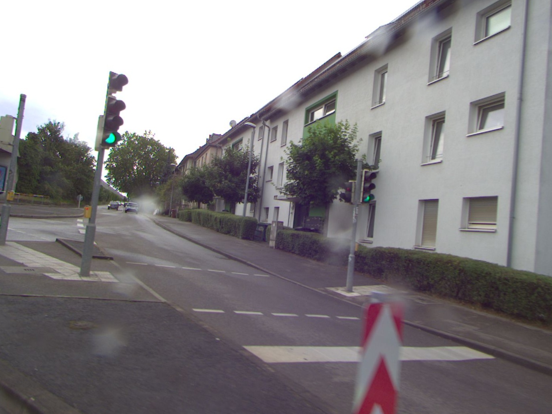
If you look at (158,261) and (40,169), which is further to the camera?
(40,169)

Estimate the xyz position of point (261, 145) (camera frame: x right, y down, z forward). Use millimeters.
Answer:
(-1092, -4464, 29832)

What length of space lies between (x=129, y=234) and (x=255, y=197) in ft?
39.6

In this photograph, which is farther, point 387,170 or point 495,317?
point 387,170

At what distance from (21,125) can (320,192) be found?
10421 mm

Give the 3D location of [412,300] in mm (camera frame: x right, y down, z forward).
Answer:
(3462, 2280, 10129)

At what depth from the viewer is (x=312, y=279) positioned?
1141 centimetres

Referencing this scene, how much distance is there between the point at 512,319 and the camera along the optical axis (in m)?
9.09

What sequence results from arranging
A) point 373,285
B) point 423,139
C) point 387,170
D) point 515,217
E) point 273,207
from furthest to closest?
point 273,207 → point 387,170 → point 423,139 → point 373,285 → point 515,217

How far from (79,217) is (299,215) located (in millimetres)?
12127

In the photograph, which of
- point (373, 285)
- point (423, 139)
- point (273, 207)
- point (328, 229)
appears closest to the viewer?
point (373, 285)

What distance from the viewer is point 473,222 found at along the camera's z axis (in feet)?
38.1

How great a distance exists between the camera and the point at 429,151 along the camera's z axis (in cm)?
1357

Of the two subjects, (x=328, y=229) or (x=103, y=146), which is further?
(x=328, y=229)

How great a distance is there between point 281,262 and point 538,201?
765cm

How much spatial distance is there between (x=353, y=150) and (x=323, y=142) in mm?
2293

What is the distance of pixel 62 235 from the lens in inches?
495

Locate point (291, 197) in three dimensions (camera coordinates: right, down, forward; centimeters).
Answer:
(77, -47, 2046)

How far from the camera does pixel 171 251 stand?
1319 centimetres

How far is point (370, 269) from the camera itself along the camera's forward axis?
12829 millimetres

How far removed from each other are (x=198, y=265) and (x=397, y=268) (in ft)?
18.9

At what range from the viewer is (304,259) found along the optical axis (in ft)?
49.7

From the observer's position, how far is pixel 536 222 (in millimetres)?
9666
